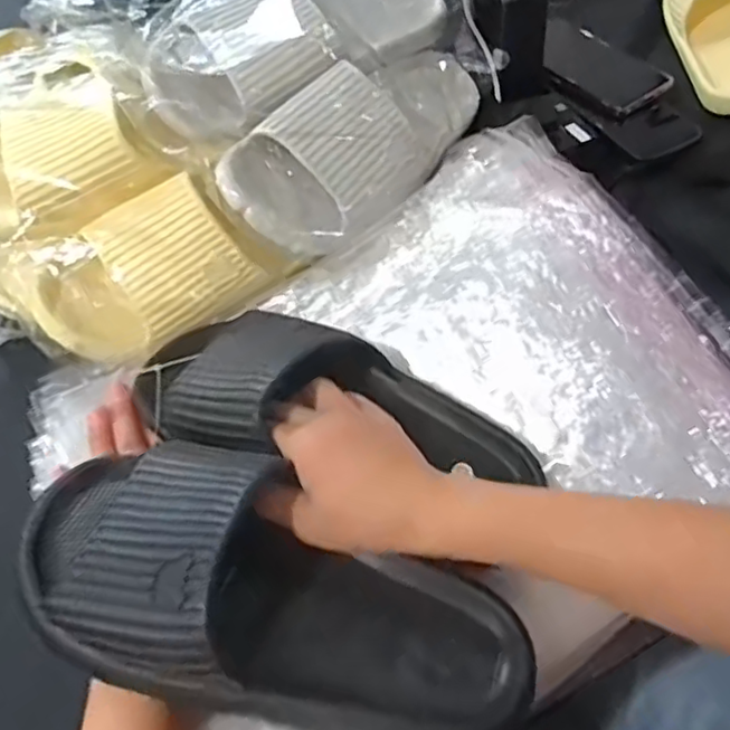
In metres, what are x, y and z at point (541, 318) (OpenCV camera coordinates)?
(0.119, -0.032, 0.459)

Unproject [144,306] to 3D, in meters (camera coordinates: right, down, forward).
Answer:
(-0.148, -0.043, 0.502)

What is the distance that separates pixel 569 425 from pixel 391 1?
1.304 ft

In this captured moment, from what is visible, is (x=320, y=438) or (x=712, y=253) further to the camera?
(x=712, y=253)

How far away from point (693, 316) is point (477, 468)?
0.567 feet

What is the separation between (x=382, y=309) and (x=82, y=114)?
0.831 feet

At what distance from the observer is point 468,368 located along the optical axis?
1.552 feet

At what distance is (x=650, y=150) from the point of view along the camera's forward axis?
58.3 cm

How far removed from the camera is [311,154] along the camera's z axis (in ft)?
1.619

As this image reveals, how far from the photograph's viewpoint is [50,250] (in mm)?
497

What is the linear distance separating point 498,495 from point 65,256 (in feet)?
1.087

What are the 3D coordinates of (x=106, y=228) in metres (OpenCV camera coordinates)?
(-0.171, -0.094, 0.489)

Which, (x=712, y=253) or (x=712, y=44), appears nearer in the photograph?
(x=712, y=253)

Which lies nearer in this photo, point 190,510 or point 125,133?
point 190,510

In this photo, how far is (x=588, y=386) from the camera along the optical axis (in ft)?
1.452

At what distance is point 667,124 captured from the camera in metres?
0.605

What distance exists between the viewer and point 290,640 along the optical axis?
389 mm

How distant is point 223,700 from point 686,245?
0.459 meters

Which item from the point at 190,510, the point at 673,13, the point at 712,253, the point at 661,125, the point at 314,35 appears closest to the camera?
the point at 190,510

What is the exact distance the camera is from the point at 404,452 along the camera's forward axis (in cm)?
40.5

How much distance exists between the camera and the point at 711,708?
58.6 centimetres

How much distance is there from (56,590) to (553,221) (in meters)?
0.359

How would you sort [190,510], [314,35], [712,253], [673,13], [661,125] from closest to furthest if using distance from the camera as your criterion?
1. [190,510]
2. [314,35]
3. [712,253]
4. [661,125]
5. [673,13]
